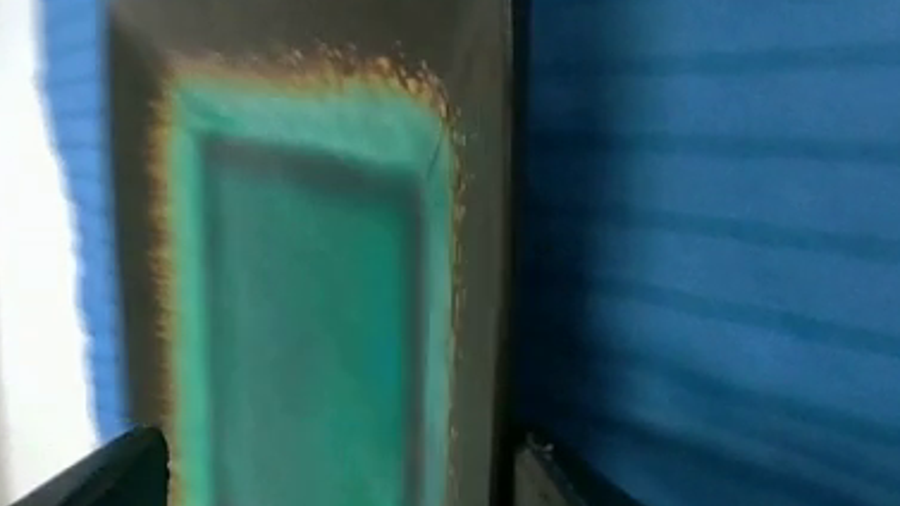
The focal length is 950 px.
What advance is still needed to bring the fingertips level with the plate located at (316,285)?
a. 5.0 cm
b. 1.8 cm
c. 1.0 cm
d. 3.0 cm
a.

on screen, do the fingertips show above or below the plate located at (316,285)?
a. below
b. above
a.

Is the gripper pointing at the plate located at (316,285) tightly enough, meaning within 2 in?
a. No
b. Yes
b.

